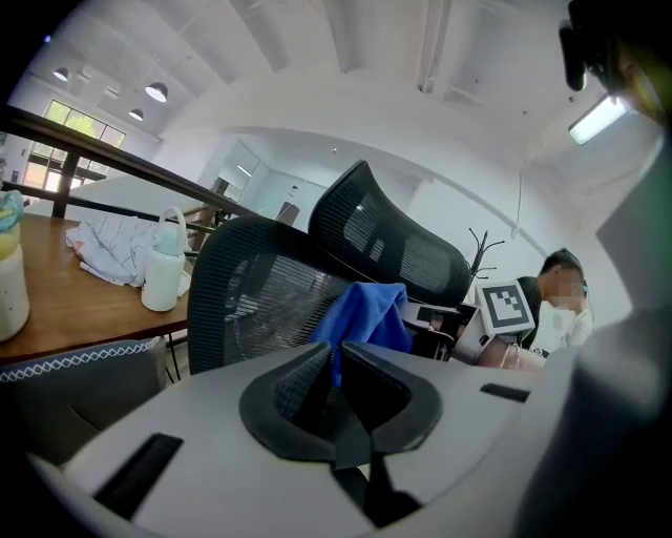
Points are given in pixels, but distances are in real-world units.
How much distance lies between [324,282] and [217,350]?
0.152 metres

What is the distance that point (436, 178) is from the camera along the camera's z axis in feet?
4.338

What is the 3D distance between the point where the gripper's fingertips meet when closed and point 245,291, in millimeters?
117

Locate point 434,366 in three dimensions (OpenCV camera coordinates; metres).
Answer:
(0.049, 0.050, 0.063)

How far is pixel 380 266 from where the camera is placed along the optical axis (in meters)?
0.239

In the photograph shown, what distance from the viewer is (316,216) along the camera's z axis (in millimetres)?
156

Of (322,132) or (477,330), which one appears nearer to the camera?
(477,330)

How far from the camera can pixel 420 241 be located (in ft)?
0.948

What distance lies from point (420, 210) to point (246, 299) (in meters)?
1.587

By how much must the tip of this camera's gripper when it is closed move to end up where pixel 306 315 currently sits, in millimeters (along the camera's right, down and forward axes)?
(-44, 12, 87)

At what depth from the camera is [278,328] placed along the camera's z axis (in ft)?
0.588

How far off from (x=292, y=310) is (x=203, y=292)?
0.334 ft

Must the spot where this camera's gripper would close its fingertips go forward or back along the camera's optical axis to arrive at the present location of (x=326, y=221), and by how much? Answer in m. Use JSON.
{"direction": "forward", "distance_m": 0.054}

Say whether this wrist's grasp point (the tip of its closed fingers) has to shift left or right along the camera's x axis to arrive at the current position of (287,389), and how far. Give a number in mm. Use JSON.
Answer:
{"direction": "left", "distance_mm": 30}

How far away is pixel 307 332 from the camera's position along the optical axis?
198 mm

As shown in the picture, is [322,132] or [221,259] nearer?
[221,259]

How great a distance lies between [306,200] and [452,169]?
3.061 metres

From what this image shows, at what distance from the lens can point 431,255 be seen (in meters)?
0.290

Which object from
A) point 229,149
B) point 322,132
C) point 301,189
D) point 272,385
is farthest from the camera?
point 301,189

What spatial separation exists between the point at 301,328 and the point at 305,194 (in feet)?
12.772

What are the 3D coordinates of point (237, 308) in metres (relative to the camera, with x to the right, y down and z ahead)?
(-0.104, 0.047, 0.153)

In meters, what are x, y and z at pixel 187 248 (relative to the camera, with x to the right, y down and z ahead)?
(-2.166, -0.243, 1.837)

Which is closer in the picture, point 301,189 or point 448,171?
point 448,171

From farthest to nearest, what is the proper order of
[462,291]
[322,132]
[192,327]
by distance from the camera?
[322,132]
[462,291]
[192,327]

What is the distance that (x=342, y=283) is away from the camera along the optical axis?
222 millimetres

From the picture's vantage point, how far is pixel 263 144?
9.362ft

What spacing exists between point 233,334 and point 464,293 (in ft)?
1.338
